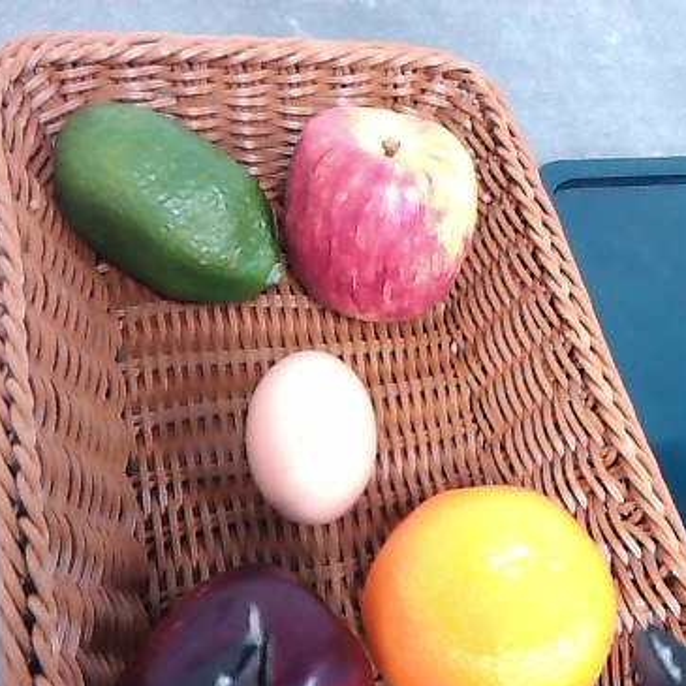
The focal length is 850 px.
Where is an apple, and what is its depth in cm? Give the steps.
Location: (378, 213)
Edges: (364, 320), (394, 112)
Span in the image = sqrt((394 - 364)^2 + (320 - 112)^2) = 210 px
Real span ≈ 7.5 cm
Distance from the camera = focal length * real span / span in the image = 850 * 7.5 / 210 = 30.4 cm
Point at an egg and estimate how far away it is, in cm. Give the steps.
Location: (311, 435)
Edges: (311, 350), (311, 523)
Span in the image = 523 - 350 = 173 px
Real span ≈ 5.9 cm
Distance from the camera = focal length * real span / span in the image = 850 * 5.9 / 173 = 29.0 cm
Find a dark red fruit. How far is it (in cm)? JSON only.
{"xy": [314, 679], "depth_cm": 22.1}
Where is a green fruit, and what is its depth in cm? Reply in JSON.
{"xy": [168, 202], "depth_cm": 28.6}
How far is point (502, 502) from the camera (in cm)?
26.0
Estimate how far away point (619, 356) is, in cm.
38.5
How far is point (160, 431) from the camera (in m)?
0.30
